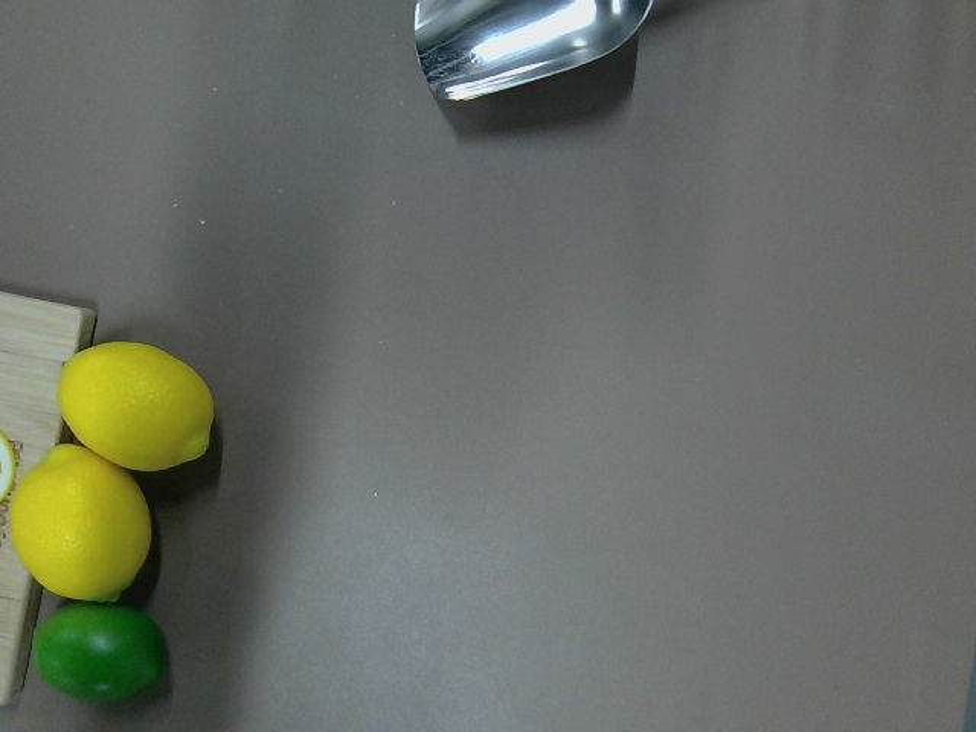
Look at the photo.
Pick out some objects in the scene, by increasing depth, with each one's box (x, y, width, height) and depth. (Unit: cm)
- yellow lemon: [9, 444, 142, 157], 37.6 cm
- yellow lemon: [58, 342, 156, 129], 37.8 cm
- green lime: [34, 602, 132, 100], 38.5 cm
- wooden board: [0, 293, 95, 412], 41.6 cm
- metal scoop: [415, 0, 238, 101], 42.7 cm

